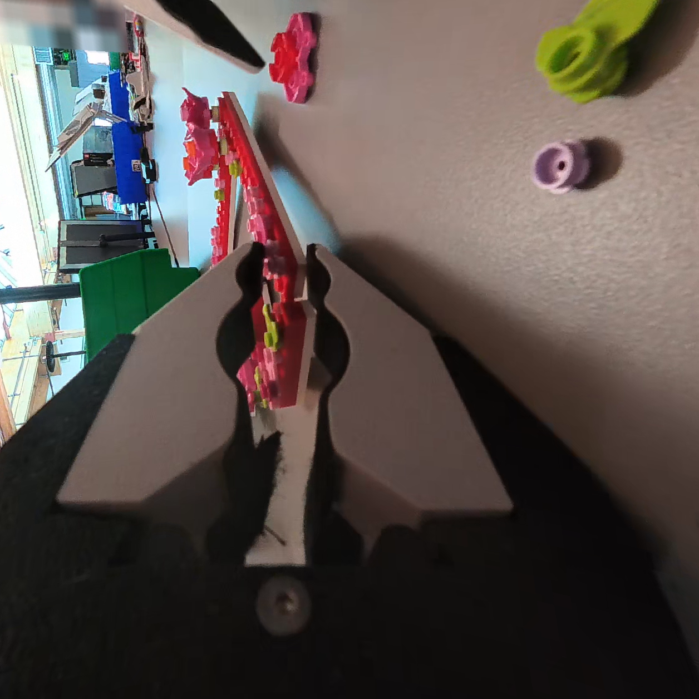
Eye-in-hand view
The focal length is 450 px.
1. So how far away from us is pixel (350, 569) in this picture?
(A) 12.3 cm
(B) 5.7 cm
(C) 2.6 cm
B
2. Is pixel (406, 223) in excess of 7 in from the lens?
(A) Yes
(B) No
B
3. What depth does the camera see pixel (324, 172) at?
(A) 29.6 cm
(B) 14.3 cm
B
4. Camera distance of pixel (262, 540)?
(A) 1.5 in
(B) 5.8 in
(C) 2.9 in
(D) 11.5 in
D
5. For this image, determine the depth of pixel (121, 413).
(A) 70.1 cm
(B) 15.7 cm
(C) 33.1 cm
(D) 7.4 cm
D
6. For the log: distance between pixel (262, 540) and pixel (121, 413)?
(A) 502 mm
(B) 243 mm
B
